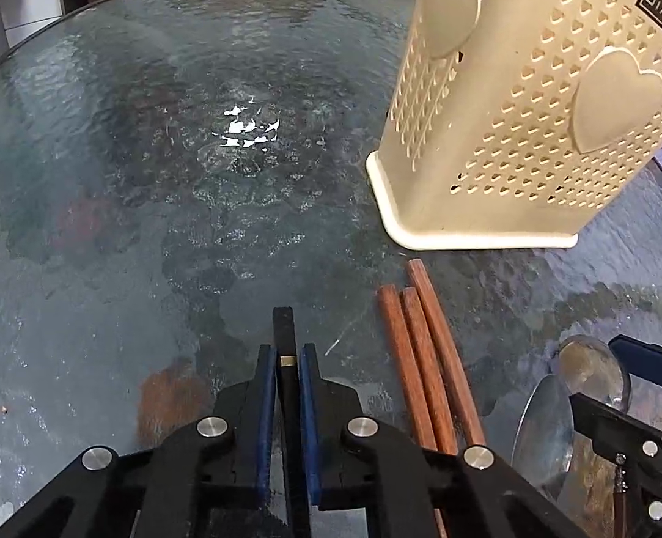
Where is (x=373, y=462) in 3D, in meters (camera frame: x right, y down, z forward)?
(0.009, 0.038, 0.067)

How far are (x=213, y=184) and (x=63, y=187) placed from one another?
81mm

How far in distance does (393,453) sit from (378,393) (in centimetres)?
6.8

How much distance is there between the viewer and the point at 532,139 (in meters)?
0.12

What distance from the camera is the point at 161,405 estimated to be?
115 millimetres

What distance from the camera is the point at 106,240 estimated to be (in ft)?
0.47

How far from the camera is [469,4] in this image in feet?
0.28

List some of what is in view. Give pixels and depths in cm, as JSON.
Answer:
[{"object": "black chopstick", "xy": [284, 331], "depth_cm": 13.0}]

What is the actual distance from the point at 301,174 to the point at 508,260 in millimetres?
116

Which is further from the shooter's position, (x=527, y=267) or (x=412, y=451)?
(x=527, y=267)

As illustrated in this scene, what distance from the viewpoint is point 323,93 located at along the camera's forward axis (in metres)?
0.23

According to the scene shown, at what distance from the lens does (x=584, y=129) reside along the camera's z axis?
11.1 cm

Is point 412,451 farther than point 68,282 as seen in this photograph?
No

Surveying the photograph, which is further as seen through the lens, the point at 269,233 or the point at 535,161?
the point at 269,233

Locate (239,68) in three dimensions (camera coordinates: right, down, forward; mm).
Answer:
(-62, -141, 232)

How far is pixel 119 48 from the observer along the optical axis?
0.759 feet

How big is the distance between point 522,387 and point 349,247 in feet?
0.33

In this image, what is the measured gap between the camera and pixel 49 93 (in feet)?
0.62
